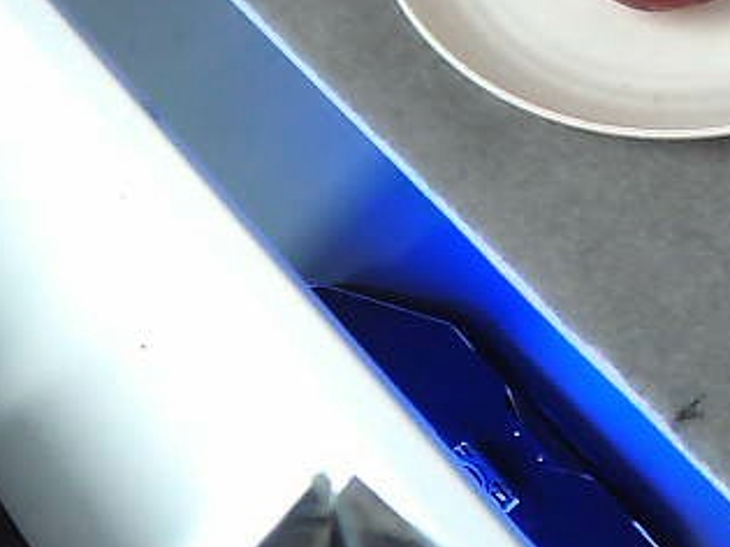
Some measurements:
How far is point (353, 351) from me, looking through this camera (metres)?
0.331 m

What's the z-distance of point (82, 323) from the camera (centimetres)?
35.8 cm

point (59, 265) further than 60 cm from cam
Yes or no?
No

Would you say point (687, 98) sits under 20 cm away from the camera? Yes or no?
No

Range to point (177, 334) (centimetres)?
34.5 cm

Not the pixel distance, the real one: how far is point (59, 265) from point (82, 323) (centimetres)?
2.4 cm

